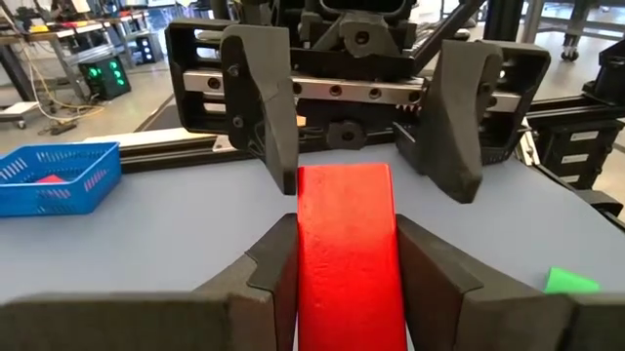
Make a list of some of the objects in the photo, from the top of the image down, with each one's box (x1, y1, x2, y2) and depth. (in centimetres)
1. black computer tower: [79, 56, 131, 100]; 393.2 cm
2. blue plastic basket: [0, 142, 121, 216]; 40.0 cm
3. red object: [298, 164, 407, 351]; 9.0 cm
4. green block: [544, 267, 600, 293]; 24.5 cm

